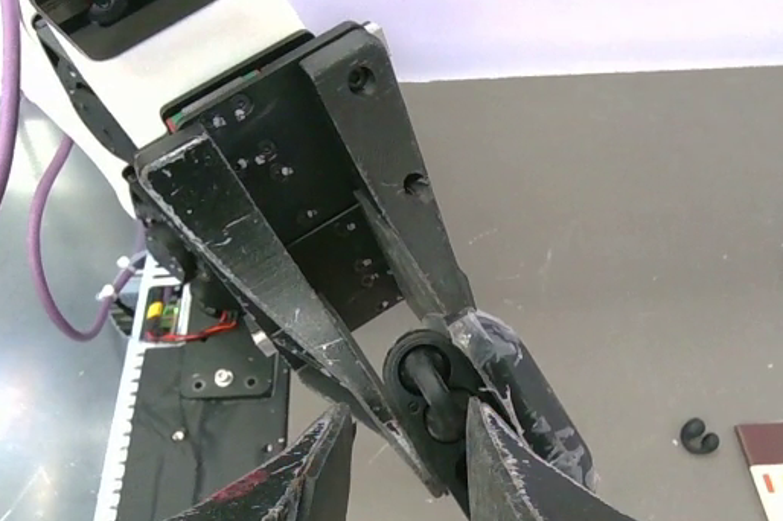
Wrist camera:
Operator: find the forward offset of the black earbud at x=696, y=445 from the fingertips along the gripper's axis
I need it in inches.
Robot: 5.4 inches
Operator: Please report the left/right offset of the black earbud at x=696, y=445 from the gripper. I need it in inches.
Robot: 8.0 inches to the right
